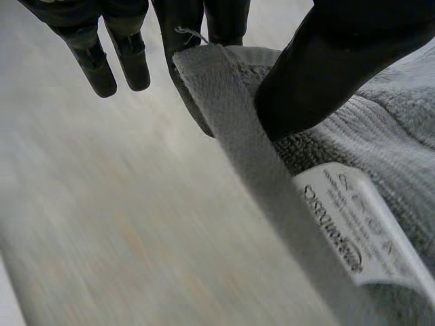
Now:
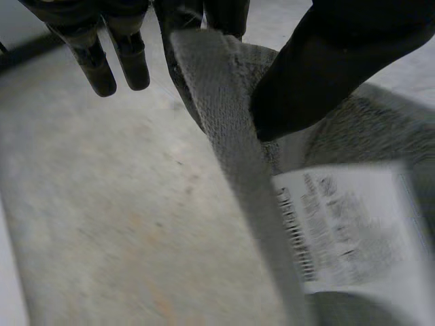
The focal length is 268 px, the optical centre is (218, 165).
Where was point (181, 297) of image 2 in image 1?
[148, 227]
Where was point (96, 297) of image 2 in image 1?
[65, 228]
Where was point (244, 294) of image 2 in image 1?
[207, 223]
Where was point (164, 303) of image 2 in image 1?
[132, 232]
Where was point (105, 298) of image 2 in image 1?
[74, 229]
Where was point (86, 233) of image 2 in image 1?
[52, 170]
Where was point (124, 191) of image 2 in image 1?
[89, 129]
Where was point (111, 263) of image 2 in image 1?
[79, 197]
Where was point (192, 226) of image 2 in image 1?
[160, 163]
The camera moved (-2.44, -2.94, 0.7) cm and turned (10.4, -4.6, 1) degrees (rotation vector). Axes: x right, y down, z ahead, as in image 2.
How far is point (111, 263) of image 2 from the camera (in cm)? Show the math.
Match in image 1: (79, 197)
Lens distortion: small
Corrected for the turn = (79, 197) rotated by (-10.4, 4.6, -1) degrees = (102, 248)
Disparity in y = 248 - 263 = -15 px
Pixels from centre = 248 - 165 = 83 px
Depth = (focal length * move down - pixels from centre * move ahead) / disparity = (268 * (-2.94) - 83 * 0.7) / (-15) = (-787.92 - 58.1) / (-15) = -846.02 / (-15) = 56.4 cm
